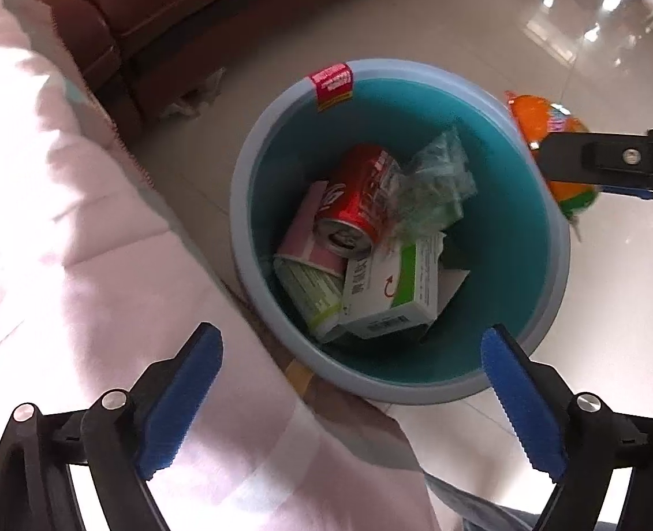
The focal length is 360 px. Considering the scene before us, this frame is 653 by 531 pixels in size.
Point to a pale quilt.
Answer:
(42, 205)

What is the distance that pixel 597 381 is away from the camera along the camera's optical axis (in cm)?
66.5

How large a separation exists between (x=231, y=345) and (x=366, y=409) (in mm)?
95

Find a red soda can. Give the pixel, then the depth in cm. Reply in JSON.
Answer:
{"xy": [354, 200], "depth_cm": 27.9}

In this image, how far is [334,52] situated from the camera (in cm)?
75.0

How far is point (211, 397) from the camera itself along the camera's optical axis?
0.111 metres

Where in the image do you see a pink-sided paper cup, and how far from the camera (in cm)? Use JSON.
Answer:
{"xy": [308, 257], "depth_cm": 31.1}

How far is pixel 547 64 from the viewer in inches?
35.64

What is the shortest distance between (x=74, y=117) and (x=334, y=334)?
249 mm

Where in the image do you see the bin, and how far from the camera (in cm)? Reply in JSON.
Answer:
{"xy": [244, 182], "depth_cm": 19.2}

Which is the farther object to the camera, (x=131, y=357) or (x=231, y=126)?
(x=231, y=126)

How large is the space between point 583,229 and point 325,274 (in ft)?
2.658

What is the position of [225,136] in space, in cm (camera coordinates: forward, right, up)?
(66.2, -20.7, 25.6)

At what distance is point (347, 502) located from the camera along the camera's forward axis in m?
0.111

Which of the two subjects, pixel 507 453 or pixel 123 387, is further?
pixel 507 453

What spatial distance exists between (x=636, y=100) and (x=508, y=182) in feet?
5.084

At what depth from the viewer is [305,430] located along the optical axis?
0.410ft

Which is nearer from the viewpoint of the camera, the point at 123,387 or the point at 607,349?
the point at 123,387

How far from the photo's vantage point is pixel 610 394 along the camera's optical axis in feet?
2.178

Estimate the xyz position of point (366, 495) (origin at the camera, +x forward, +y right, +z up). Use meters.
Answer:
(0.122, 0.015, -0.094)

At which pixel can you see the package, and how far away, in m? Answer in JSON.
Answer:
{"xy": [562, 124], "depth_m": 0.108}

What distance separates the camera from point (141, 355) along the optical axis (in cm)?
10.8
